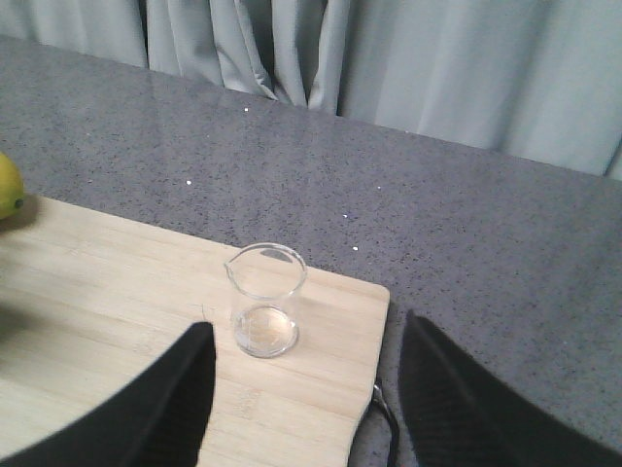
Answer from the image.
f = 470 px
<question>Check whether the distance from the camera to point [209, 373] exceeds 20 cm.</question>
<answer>no</answer>
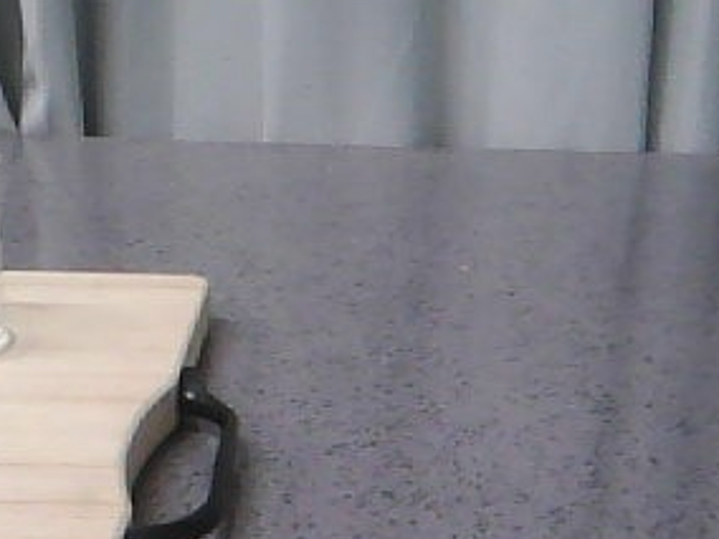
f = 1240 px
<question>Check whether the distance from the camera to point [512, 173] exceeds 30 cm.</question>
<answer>yes</answer>
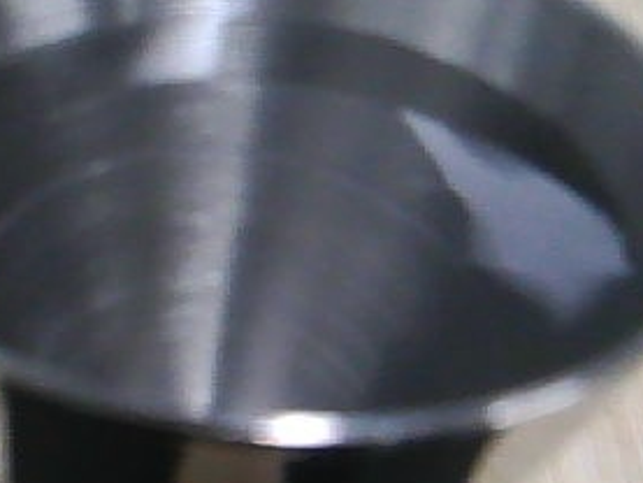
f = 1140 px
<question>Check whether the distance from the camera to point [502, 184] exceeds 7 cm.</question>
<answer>yes</answer>
